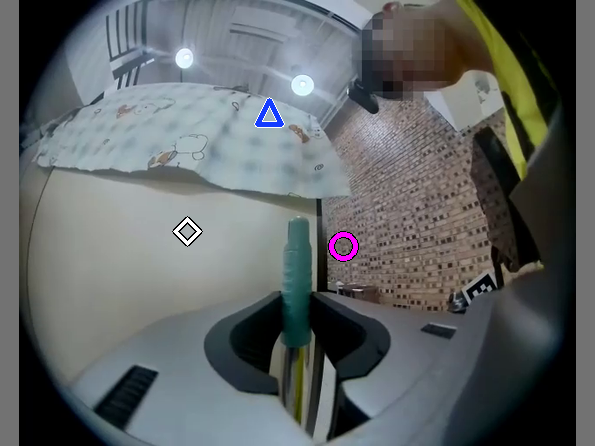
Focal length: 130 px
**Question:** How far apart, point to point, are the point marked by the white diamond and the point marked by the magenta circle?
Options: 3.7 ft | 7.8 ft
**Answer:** 7.8 ft

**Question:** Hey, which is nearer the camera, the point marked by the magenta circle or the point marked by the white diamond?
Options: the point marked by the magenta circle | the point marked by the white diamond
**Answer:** the point marked by the white diamond

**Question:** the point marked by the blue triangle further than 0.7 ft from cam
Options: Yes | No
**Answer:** Yes

